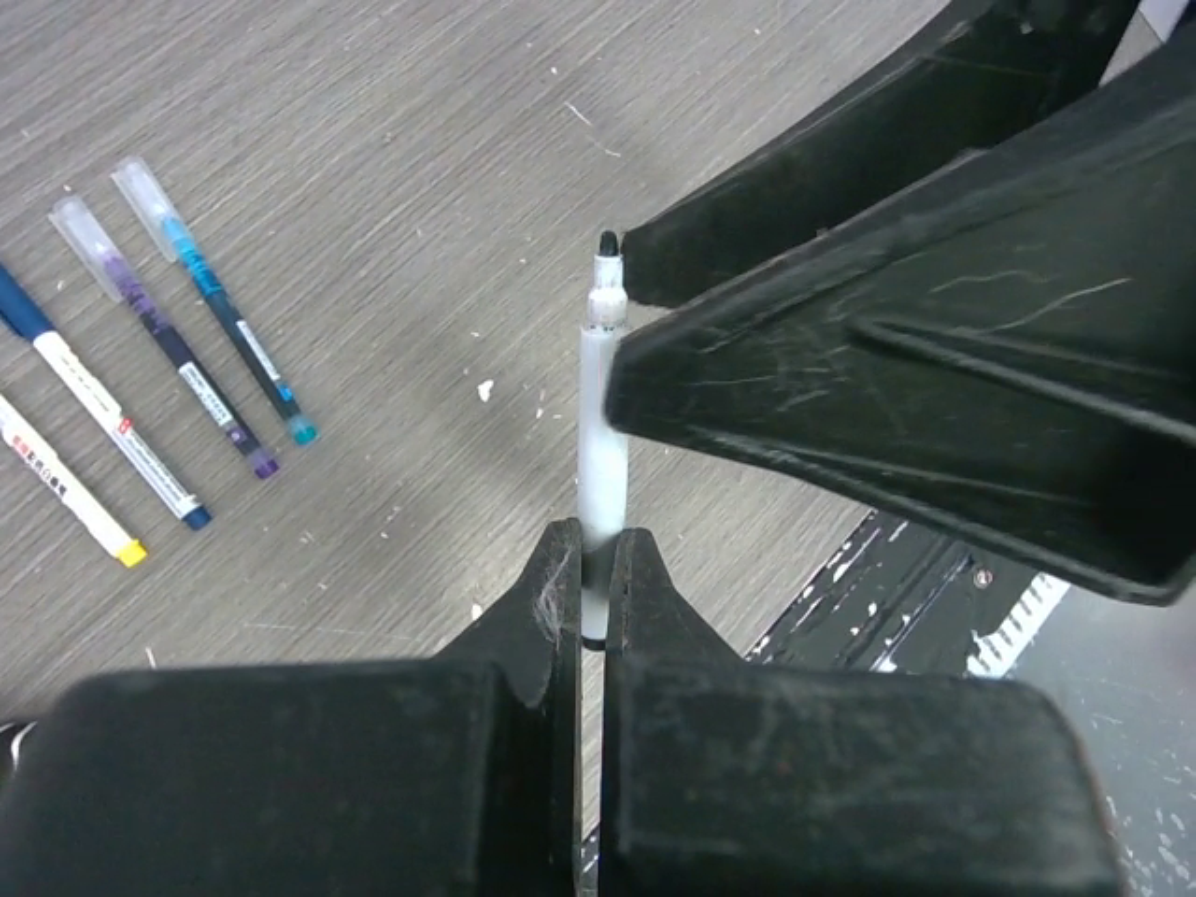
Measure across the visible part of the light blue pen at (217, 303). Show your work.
True span ≈ 14.1 cm
Edge pixels: (124, 163), (309, 441)
Span in the image = √((309 − 124)² + (441 − 163)²) = 334 px
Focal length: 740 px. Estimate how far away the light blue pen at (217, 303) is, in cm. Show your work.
Depth = focal length × true span ÷ span in the image = 740 × 14.1 ÷ 334 = 31.2 cm
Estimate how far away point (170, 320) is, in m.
0.317
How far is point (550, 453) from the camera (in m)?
0.360
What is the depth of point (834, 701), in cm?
3.6
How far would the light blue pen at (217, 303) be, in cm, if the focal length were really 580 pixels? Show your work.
Depth = focal length × true span ÷ span in the image = 580 × 14.1 ÷ 334 = 24.5 cm
